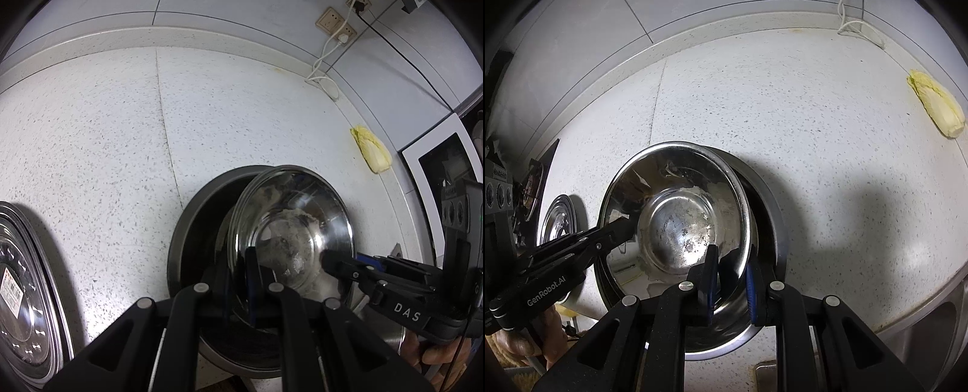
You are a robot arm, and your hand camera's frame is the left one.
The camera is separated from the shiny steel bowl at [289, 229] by 160 mm.
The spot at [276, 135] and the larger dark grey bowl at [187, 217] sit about 215 mm from each other.
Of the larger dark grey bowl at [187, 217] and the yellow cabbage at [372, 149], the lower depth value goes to the larger dark grey bowl.
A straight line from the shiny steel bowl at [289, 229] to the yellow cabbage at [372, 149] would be 404 mm long.
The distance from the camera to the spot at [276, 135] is 274 mm.
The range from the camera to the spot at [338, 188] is 294 mm.
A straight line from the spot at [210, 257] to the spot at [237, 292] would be 33 mm long.
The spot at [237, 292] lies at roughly 100 mm from the camera.
